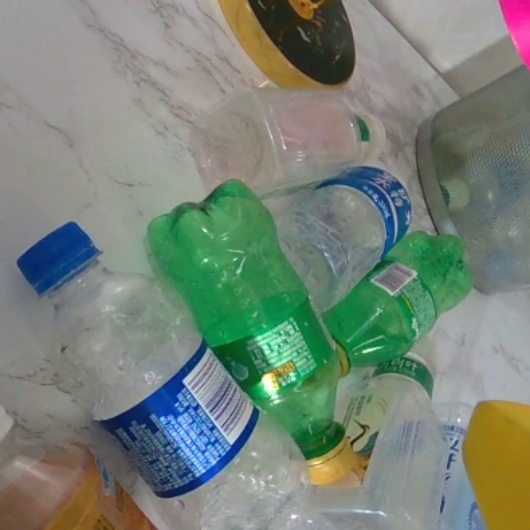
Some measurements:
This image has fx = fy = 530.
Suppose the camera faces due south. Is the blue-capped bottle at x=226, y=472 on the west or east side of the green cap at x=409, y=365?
east
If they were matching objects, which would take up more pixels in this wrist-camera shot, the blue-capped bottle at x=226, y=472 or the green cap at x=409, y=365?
the blue-capped bottle
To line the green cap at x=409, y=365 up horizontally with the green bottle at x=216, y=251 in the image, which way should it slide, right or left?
left
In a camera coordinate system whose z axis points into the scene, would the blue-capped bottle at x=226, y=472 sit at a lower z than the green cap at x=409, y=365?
yes
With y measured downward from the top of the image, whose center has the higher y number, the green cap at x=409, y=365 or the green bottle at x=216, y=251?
the green cap
